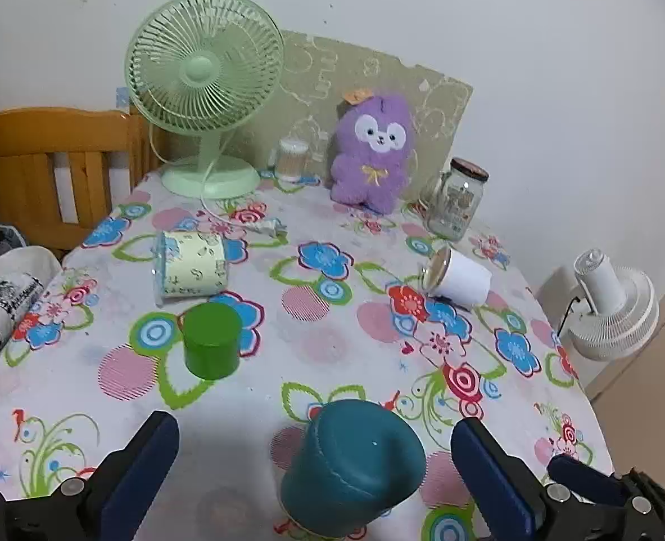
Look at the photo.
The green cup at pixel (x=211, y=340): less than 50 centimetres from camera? yes
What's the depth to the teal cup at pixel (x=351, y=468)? 13.6 centimetres
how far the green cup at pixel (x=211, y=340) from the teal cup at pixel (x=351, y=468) 15.9 centimetres
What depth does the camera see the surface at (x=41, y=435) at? 17.6 centimetres
